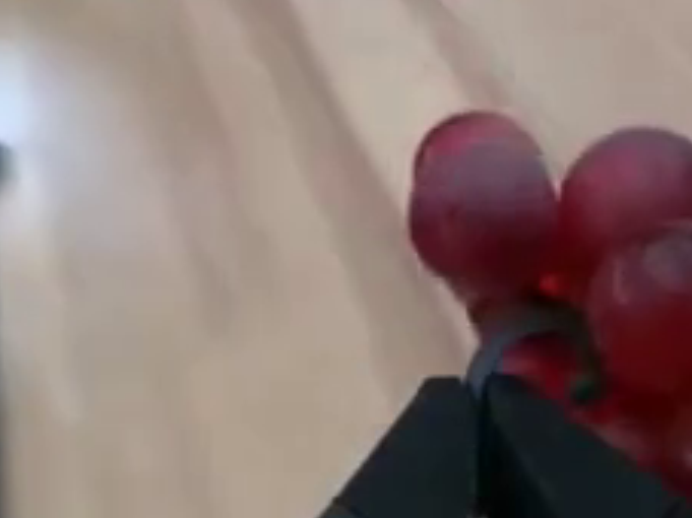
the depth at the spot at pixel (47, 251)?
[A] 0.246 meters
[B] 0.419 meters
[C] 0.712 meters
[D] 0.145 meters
B
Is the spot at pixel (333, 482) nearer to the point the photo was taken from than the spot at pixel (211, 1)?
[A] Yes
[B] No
A
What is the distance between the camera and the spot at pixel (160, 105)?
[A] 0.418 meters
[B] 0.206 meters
A
